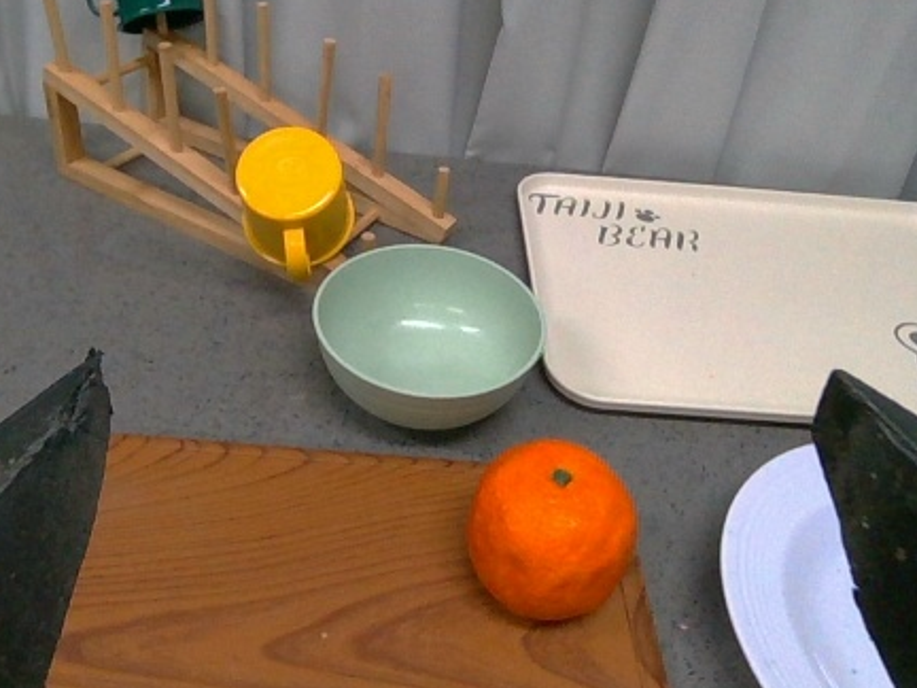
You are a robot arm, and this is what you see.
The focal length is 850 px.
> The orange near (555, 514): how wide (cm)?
Approximately 7.4 centimeters
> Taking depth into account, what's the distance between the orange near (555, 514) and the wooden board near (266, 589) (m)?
Approximately 0.139 meters
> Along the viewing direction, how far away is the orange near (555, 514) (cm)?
Approximately 36.1 centimeters
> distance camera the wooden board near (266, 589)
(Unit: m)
Approximately 0.393 meters
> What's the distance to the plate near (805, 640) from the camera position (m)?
Approximately 0.382 meters
